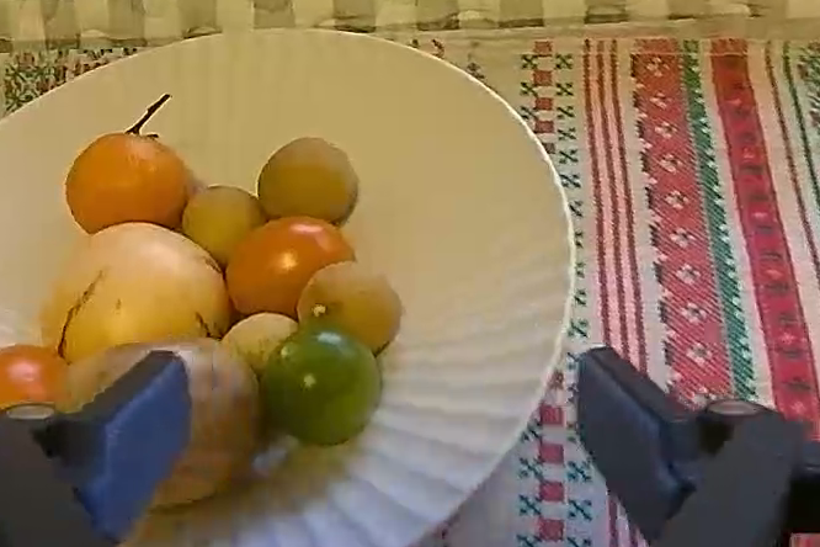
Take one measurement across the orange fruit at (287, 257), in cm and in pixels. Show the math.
Actual size ≈ 3.5 cm
Edge pixels: (235, 309), (325, 222)
Size in the image = √((325 − 235)² + (309 − 222)²) = 125 px
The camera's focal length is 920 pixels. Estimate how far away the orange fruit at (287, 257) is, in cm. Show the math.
Depth = focal length × actual size ÷ size in the image = 920 × 3.5 ÷ 125 = 25.8 cm
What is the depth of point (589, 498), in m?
0.216
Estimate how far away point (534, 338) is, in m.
0.207
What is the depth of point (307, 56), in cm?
30.4
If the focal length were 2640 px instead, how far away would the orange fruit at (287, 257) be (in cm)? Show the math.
Depth = focal length × actual size ÷ size in the image = 2640 × 3.5 ÷ 125 = 73.9 cm
